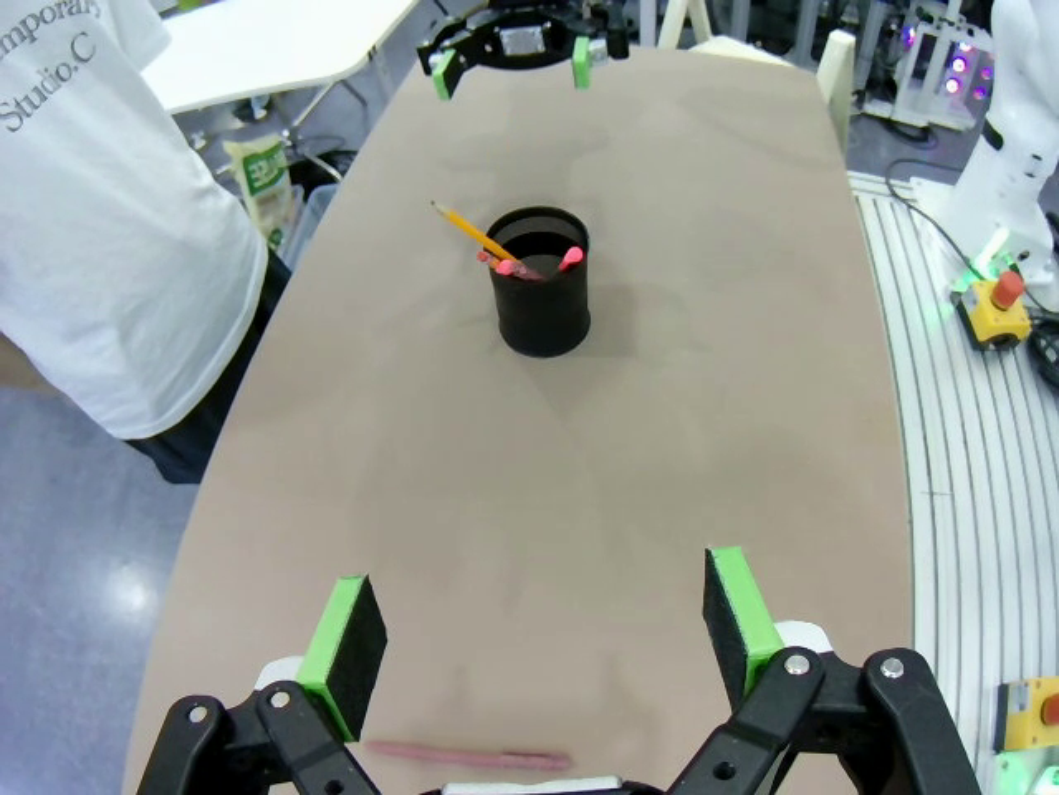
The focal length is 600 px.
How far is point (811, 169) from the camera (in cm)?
62.2
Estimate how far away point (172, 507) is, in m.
1.50
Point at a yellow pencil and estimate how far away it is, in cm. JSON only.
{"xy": [493, 247], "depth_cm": 43.4}
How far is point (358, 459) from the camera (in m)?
0.49
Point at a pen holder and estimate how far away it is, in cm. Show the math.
Location: (541, 313)
Edges: (537, 207), (540, 356)
Apparent size = sqrt((540 - 537)**2 + (356 - 207)**2) = 149 px
Real size ~ 12.6 cm
Depth = focal length * real size / apparent size = 600 * 12.6 / 149 = 50.7 cm
